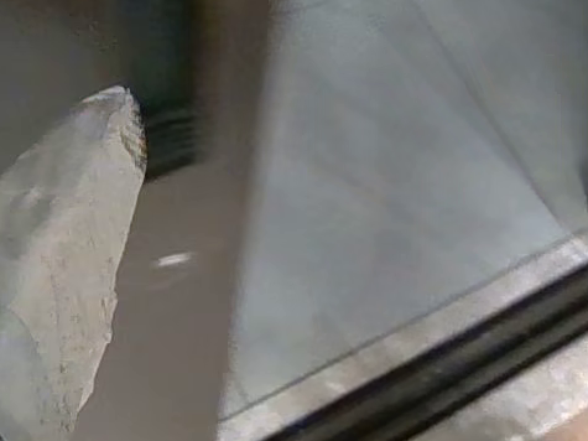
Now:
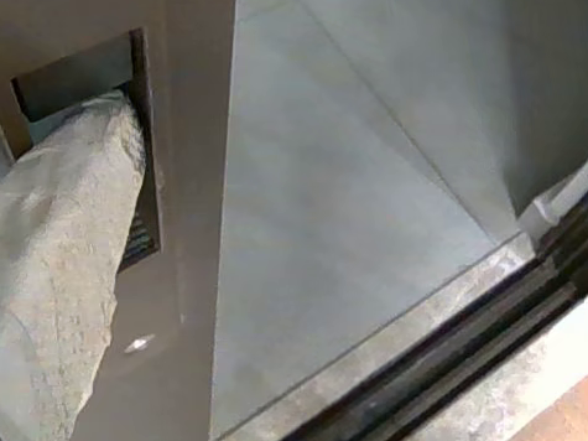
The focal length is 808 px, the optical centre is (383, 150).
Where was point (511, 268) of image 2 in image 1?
[580, 259]
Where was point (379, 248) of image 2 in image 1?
[455, 225]
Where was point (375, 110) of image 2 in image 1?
[462, 95]
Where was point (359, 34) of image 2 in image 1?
[453, 21]
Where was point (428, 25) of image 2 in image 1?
[520, 20]
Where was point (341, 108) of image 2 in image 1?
[430, 89]
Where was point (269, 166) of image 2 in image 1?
[358, 136]
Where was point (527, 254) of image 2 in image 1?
out of view
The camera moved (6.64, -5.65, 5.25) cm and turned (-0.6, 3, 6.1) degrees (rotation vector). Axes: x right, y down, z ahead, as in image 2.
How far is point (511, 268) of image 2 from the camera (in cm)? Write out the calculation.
Match in image 1: (580, 259)
Lens distortion: small
With the camera's turn undone = (580, 259) rotated by (0.6, -3, -6.1) degrees = (545, 230)
Disparity in y = 230 - 268 = -38 px
Pixels from centre = 230 - 150 = 80 px
Depth = (focal length × move down - pixels from centre × move ahead) / disparity = (808 × (-5.65) - 80 × 5.25) / (-38) = (-4565.2 - 420) / (-38) = -4985.2 / (-38) = 131.2 cm
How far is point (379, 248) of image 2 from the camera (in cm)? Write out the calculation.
Match in image 1: (455, 225)
Lens distortion: small
With the camera's turn undone = (455, 225) rotated by (0.6, -3, -6.1) degrees = (420, 210)
Disparity in x = 420 - 379 = 41 px
Pixels from centre = 420 - 383 = 37 px
Depth = (focal length × move right - pixels from centre × move ahead) / disparity = (808 × 6.64 - 37 × 5.25) / 41 = (5365.12 - 194.25) / 41 = 5170.87 / 41 = 126.1 cm
